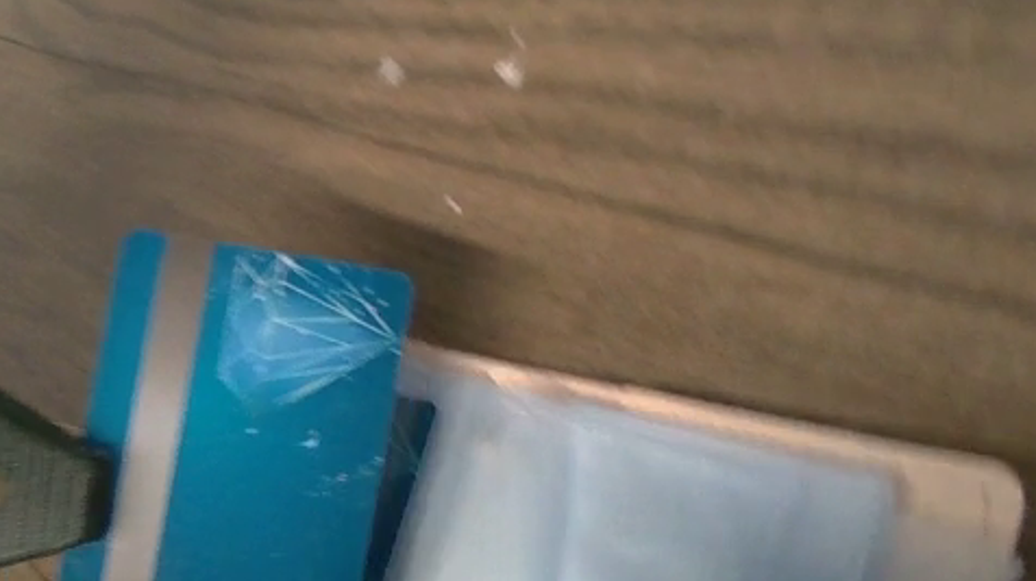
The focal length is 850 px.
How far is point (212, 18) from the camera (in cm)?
24.0
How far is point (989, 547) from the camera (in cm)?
11.0
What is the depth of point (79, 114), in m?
0.27
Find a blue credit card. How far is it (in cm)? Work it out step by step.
Location: (244, 399)
Edge pixels: (120, 467), (372, 517)
Span in pixels = sqrt((372 - 120)^2 + (517 - 467)^2) = 257 px
Physical span ≈ 4.6 cm
Distance from the camera = focal length * physical span / span in pixels = 850 * 4.6 / 257 = 15.2 cm
